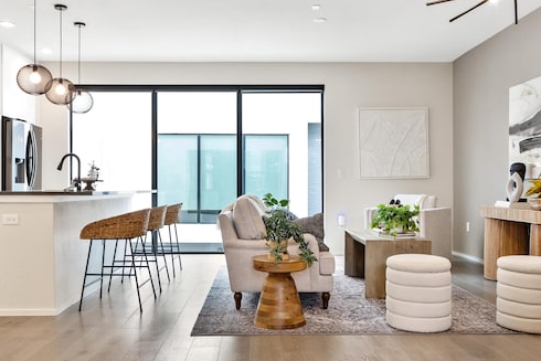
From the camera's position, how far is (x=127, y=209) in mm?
6230

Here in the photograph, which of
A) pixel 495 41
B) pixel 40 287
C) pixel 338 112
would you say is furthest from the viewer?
pixel 338 112

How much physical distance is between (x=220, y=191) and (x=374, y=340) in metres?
4.63

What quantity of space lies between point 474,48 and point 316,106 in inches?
94.5

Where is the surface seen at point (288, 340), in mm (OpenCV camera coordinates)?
(116, 1018, 3204)

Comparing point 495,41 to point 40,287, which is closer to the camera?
point 40,287

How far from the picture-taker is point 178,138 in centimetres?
755

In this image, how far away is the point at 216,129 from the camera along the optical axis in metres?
7.56

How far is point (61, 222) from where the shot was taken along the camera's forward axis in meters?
3.99

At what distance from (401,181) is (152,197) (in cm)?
368

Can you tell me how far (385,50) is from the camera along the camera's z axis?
664 centimetres

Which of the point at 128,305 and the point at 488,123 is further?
the point at 488,123

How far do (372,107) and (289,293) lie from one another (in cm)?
444

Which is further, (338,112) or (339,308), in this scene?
(338,112)

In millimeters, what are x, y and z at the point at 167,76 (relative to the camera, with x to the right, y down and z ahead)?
(-1514, -1524, 7325)

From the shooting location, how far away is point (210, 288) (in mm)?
4878

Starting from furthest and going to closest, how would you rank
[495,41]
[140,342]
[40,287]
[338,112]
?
[338,112], [495,41], [40,287], [140,342]

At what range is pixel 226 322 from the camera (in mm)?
3612

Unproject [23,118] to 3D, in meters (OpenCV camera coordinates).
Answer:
(-3.35, -0.84, 6.80)

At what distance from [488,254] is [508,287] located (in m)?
1.93

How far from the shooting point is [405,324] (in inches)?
133

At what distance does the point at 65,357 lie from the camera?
2.91 metres

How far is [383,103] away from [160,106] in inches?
131
